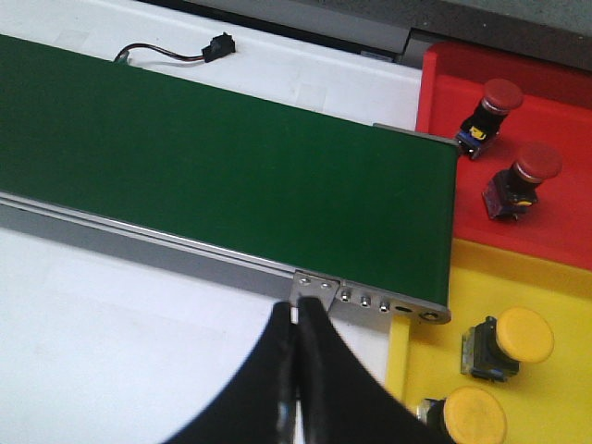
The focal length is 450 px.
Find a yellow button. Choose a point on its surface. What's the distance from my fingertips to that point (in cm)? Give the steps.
Where the fingertips would meet: pixel (304, 336), depth ≈ 11.7 cm
Yellow button: pixel (524, 335), depth ≈ 30.6 cm
Forward = object depth − fingertip depth = 30.6 − 11.7 = 18.9 cm
Right of the fingertips ≈ 15.1 cm
Down from the fingertips ≈ 5.1 cm
Straight-line distance = √(forward² + right² + down²) = √(18.9² + 15.1² + 5.1²) = 24.7 cm
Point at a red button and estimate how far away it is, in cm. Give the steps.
Position in the image: (502, 92)
Edges: (484, 94), (523, 94)
Span in the image = 523 − 484 = 39 px
Physical span ≈ 3.6 cm
Depth = focal length × physical span ÷ span in the image = 450 × 3.6 ÷ 39 = 41.5 cm
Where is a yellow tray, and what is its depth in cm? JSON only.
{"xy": [546, 400], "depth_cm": 35.9}
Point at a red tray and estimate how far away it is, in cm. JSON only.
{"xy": [553, 116], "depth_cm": 52.6}
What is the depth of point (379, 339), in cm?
37.6
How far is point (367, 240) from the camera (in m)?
0.34
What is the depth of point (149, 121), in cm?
38.1
